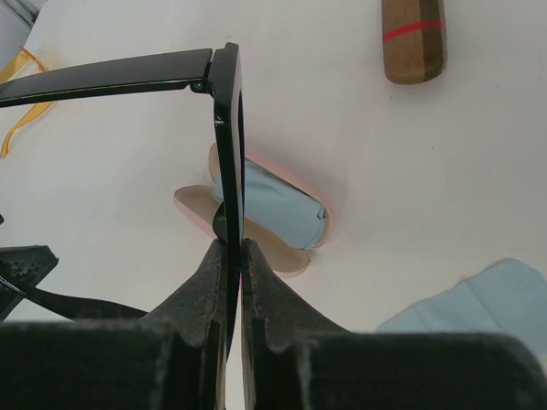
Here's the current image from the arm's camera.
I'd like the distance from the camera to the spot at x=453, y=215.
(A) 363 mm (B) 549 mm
A
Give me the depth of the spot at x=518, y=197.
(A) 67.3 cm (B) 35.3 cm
B
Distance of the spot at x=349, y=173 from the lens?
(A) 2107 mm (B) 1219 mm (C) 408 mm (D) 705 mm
C
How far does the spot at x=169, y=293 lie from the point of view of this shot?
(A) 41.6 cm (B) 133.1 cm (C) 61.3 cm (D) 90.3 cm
A
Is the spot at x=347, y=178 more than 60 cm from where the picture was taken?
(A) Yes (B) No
B
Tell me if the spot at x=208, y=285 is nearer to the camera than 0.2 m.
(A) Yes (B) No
A
